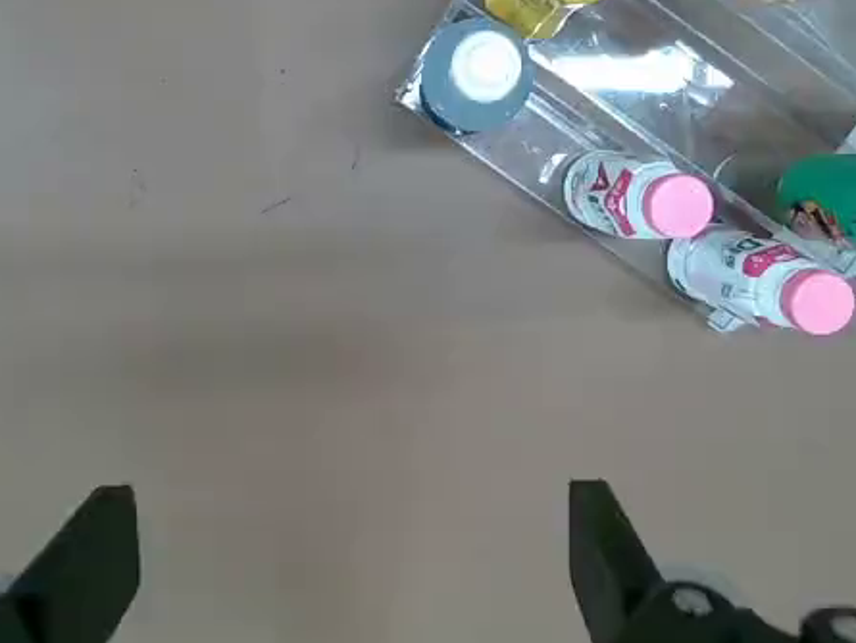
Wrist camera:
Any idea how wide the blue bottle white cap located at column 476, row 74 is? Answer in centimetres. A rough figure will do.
7
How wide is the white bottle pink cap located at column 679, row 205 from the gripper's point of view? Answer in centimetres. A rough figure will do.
4
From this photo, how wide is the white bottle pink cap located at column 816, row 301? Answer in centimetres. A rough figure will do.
4
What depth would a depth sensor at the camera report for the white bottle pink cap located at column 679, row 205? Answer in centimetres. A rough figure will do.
45
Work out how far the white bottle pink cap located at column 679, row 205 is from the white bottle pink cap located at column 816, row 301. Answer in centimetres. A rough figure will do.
11
